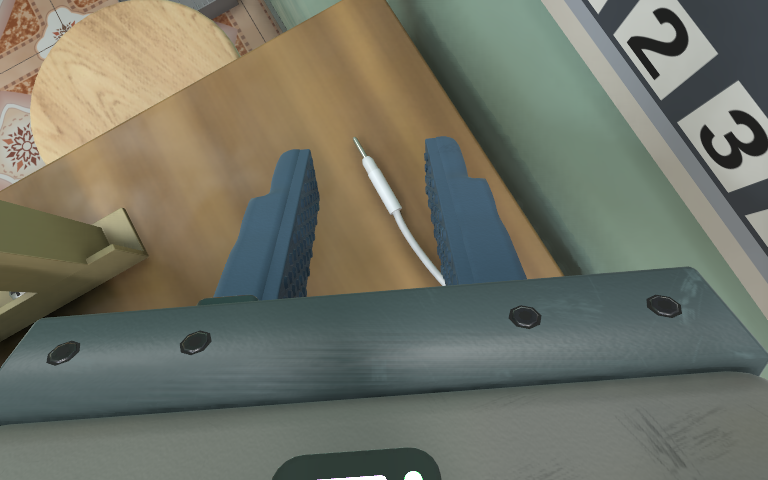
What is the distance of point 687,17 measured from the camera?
10.2 cm

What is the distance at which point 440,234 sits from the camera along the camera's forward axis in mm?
121

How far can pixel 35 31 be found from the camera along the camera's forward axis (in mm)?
1146

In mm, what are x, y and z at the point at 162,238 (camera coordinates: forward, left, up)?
(232, 108, 1)

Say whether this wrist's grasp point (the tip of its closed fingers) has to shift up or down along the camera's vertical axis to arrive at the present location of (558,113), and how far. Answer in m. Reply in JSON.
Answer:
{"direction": "up", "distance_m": 0.023}

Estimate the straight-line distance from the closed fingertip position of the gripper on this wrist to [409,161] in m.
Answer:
0.074

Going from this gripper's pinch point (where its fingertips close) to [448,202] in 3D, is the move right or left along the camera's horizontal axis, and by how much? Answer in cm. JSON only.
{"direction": "right", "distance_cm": 2.1}

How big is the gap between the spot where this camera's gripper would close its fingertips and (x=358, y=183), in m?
0.071

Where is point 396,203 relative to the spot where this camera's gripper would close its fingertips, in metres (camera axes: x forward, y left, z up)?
(0.062, -0.011, -0.007)

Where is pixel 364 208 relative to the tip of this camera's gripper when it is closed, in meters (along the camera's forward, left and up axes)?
(0.068, 0.005, -0.009)

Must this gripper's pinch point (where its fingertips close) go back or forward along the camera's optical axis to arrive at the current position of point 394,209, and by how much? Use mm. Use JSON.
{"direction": "forward", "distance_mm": 61}

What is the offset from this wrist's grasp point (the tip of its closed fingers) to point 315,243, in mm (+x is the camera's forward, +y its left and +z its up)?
(67, 28, -26)

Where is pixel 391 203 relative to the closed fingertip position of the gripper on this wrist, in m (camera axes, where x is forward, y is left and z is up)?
(0.061, -0.008, -0.007)

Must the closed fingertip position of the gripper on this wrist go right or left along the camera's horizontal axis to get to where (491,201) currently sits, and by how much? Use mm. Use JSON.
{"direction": "right", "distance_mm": 32}

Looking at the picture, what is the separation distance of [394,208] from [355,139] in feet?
0.130

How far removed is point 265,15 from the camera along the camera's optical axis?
1127 millimetres

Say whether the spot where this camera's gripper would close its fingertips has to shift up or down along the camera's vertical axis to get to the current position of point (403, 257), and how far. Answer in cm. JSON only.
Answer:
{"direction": "down", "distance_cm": 3.2}

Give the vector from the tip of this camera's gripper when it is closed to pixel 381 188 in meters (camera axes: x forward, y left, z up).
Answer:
(0.063, -0.003, 0.000)
